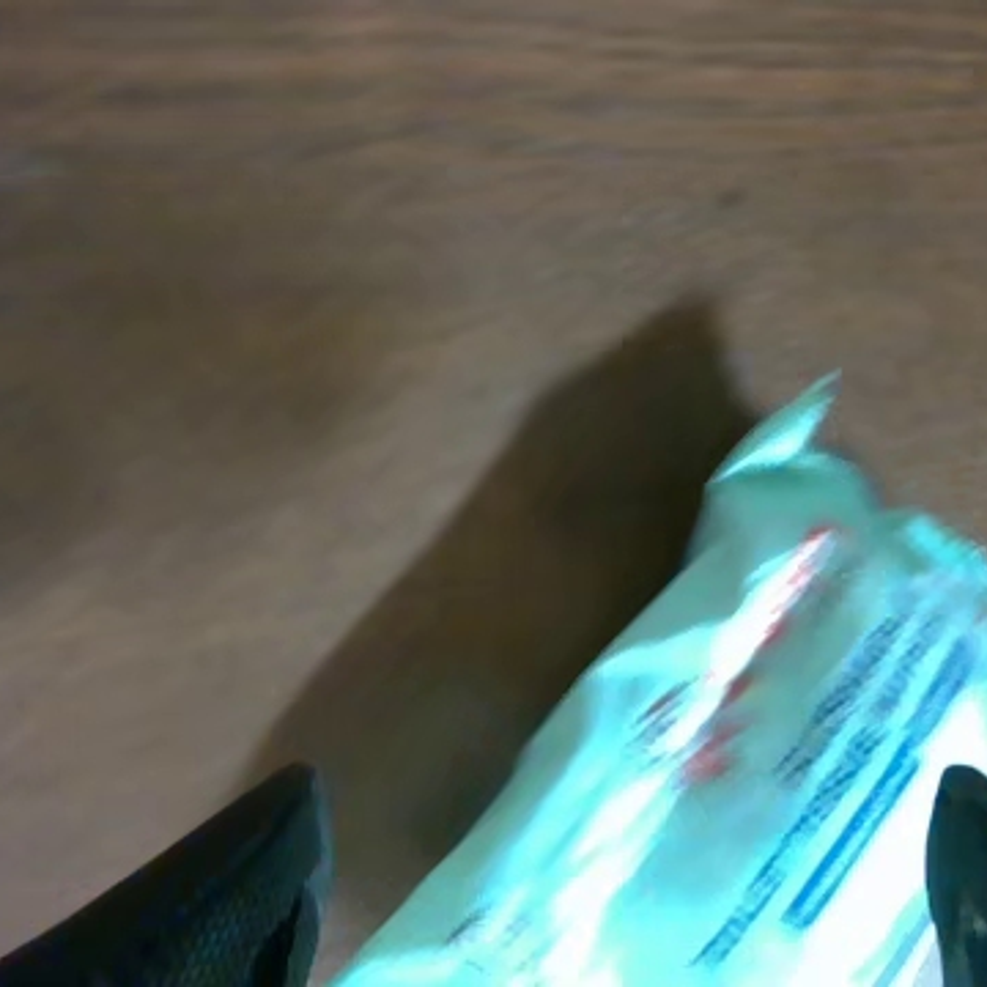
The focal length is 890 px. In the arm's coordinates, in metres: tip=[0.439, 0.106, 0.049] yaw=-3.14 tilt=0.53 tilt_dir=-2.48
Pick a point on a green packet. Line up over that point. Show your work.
Green packet: pixel (692, 851)
Spot straight below the gripper: (469, 665)
Error right in the image ≈ 0.020 m
Error up in the image ≈ -0.017 m
Image right, in the arm's axes = (cos(yaw), sin(yaw)) = (cos(-3.14), sin(-3.14)) = (-1.000, -0.002)
Image up, in the arm's axes = (-sin(yaw), cos(yaw)) = (0.002, -1.000)
Move = error right × image right + error up × image up = 0.020 × (-1.000, -0.002) + (-0.017) × (0.002, -1.000) = (-0.020, 0.017) m
Goal = tip + move = (0.439, 0.106) + (-0.020, 0.017) = (0.419, 0.123) m
Distance to move = √((-0.020)² + 0.017²) = 0.026 m
Lined up before the move (within 0.02 m)? 0.026 ≥ 0.02, so no
